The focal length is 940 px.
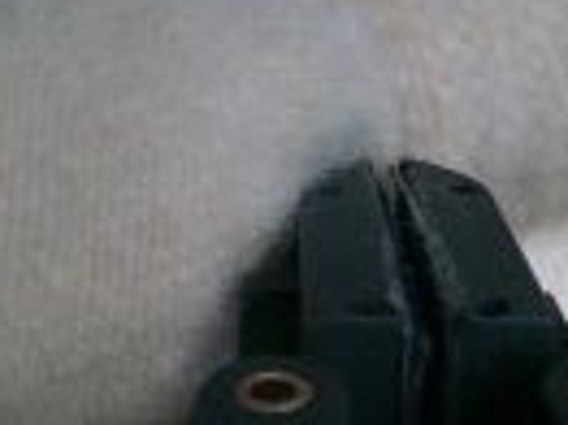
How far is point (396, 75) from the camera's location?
111 millimetres

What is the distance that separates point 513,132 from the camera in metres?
0.126

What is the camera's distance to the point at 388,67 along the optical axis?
106 mm

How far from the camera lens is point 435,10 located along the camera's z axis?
12.7 cm

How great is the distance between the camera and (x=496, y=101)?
12.5 cm

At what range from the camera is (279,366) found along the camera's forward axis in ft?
0.243

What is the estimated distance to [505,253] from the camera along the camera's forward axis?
85 mm

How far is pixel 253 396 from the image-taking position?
2.84 inches

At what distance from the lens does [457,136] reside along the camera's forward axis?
119 mm
